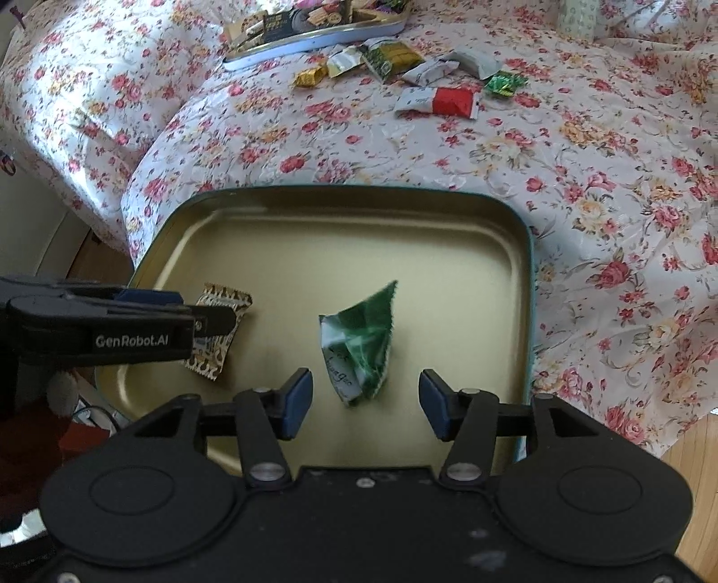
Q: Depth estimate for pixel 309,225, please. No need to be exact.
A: 26 cm
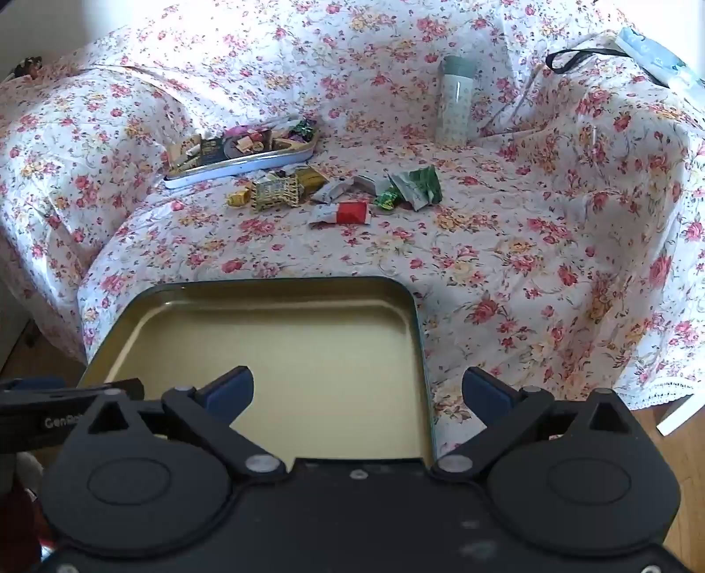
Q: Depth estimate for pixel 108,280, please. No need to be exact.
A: 36 cm
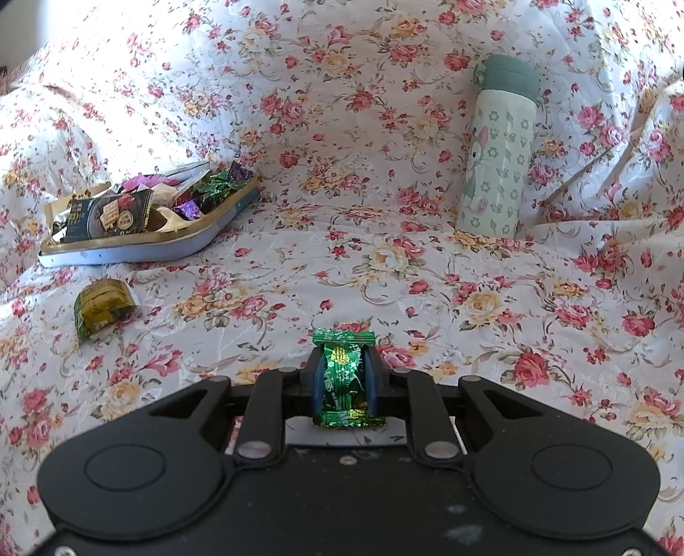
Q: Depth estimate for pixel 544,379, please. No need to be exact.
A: 15 cm
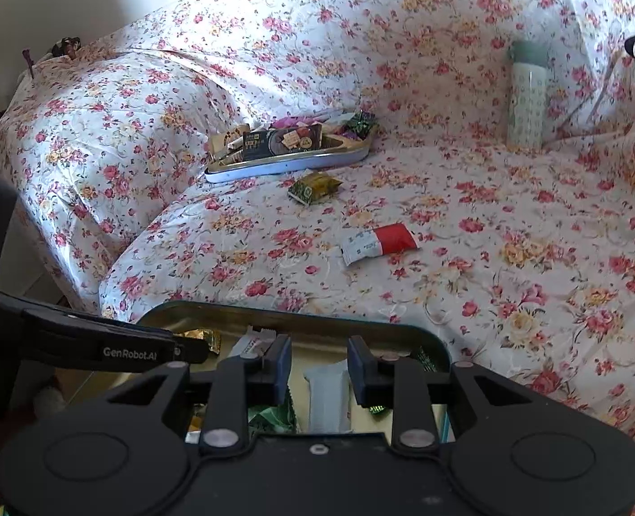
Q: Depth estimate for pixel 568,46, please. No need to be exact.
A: 33 cm
